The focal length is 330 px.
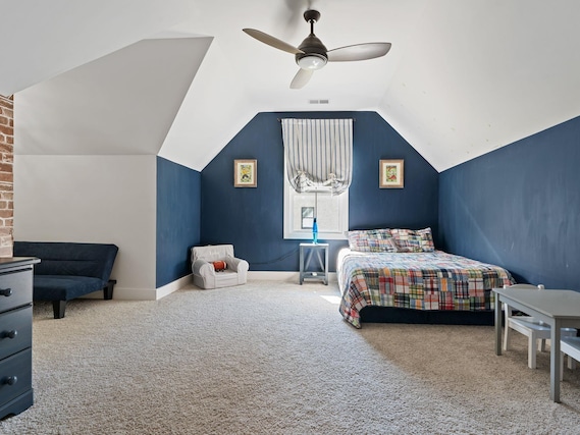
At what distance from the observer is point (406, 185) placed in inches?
211

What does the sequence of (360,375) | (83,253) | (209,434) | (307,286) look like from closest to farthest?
(209,434)
(360,375)
(83,253)
(307,286)

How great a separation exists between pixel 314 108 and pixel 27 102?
3652 millimetres

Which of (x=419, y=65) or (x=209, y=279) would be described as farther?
(x=209, y=279)

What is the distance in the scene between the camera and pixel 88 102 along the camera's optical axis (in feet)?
12.0

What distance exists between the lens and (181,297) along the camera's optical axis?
4.29 metres

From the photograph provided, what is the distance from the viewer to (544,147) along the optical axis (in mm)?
2841

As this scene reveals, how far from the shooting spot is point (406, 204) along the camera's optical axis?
535 centimetres

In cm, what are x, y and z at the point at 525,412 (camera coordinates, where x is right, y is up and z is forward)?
(129, -107, 177)

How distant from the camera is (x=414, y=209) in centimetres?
534

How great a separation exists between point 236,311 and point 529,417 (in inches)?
107

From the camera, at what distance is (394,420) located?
67.6 inches

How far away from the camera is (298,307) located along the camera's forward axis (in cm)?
388

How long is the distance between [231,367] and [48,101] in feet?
11.3

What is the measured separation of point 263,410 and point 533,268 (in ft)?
8.80

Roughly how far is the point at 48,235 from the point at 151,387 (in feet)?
10.7

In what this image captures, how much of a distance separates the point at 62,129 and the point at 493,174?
198 inches

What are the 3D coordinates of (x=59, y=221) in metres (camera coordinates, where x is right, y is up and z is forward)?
(-2.92, -0.05, 4.33)

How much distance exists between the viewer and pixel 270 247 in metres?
5.53

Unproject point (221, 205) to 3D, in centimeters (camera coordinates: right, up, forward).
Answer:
(-115, 21, 564)

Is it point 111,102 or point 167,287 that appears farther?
point 167,287

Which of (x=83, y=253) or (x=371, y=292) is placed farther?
(x=83, y=253)

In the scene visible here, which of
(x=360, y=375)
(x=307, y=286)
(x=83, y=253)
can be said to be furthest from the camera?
(x=307, y=286)
